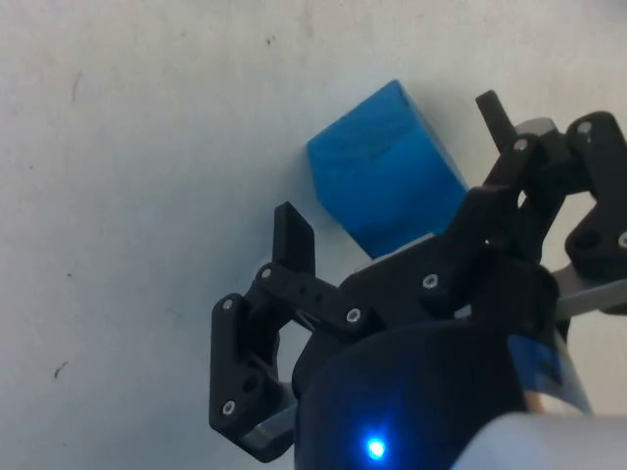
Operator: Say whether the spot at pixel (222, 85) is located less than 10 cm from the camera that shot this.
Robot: nope
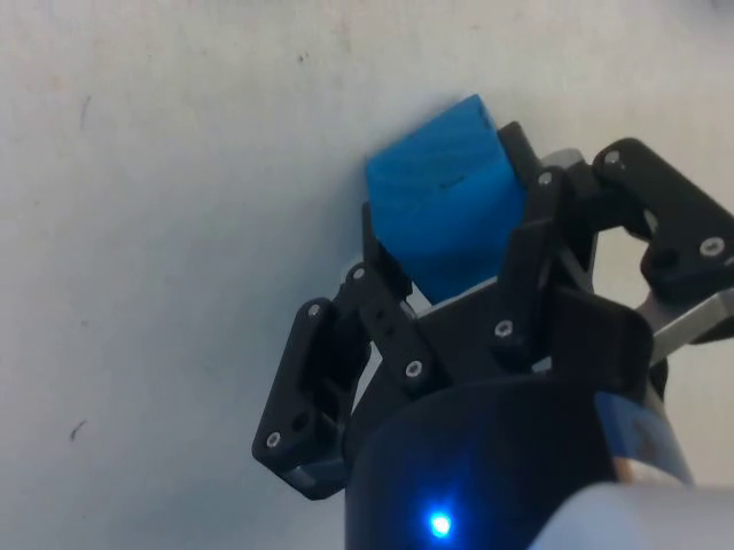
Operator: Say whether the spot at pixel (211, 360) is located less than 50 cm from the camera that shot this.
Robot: yep
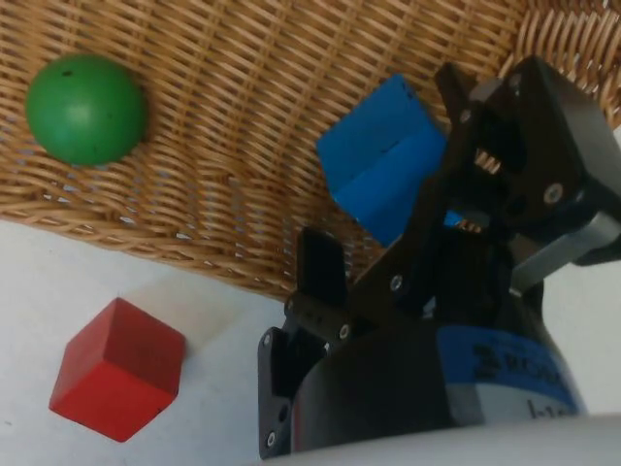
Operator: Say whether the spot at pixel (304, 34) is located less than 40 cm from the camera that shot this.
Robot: yep
